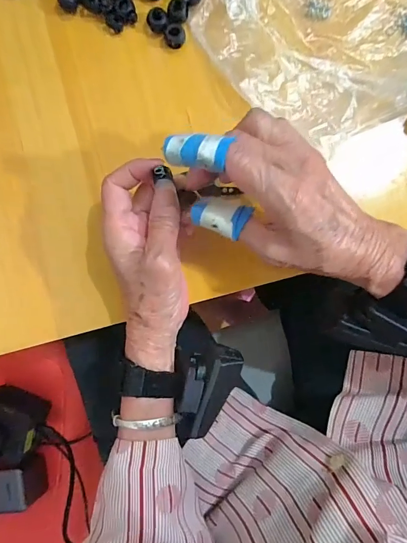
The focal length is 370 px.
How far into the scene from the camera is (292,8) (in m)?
0.305

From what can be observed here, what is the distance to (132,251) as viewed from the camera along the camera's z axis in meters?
0.255

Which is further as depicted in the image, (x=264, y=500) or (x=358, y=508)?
(x=264, y=500)

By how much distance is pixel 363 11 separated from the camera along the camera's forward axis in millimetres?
307

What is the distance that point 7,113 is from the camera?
31.4 centimetres

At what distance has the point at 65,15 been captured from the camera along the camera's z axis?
0.312 metres

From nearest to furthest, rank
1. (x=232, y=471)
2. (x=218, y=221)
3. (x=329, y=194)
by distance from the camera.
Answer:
(x=329, y=194), (x=218, y=221), (x=232, y=471)

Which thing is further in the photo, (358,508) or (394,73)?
(394,73)

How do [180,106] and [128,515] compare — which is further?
[180,106]

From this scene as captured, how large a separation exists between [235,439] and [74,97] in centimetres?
33.9

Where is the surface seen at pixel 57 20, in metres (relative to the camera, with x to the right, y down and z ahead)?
(-0.124, -0.213, 0.312)

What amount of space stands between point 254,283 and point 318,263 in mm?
95

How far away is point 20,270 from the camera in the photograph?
1.038 ft

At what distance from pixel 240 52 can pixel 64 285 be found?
0.245 metres

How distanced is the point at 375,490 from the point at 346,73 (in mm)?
317

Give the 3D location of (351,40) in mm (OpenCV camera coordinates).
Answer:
(124, -192, 308)

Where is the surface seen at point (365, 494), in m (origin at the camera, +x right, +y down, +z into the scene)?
(0.108, 0.149, 0.245)

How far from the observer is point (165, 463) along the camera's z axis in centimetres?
26.8

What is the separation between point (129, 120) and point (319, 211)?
18.8cm

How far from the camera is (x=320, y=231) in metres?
0.217

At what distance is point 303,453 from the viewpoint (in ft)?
0.982

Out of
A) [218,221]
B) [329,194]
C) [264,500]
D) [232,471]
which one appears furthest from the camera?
[232,471]

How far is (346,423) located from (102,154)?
1.035ft
